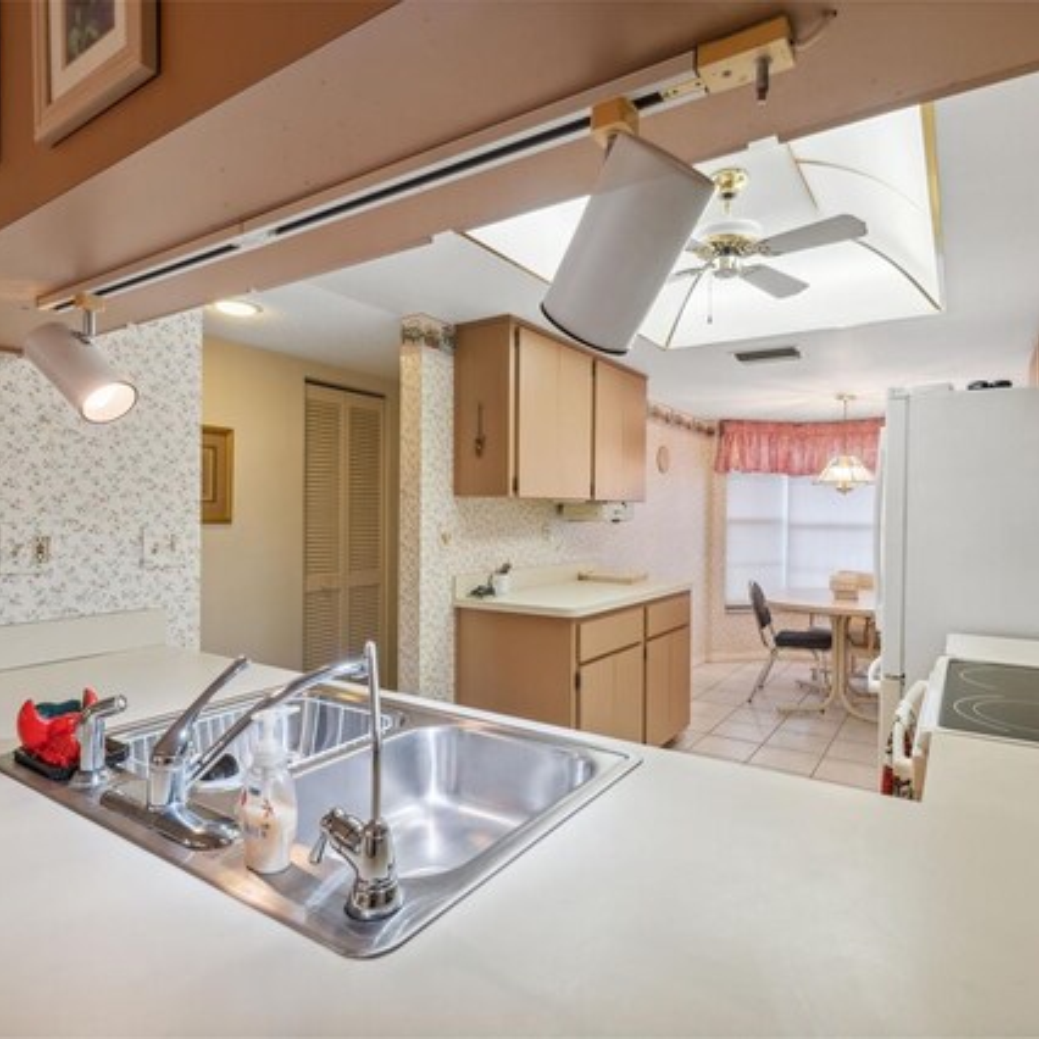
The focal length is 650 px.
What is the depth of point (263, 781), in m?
0.775
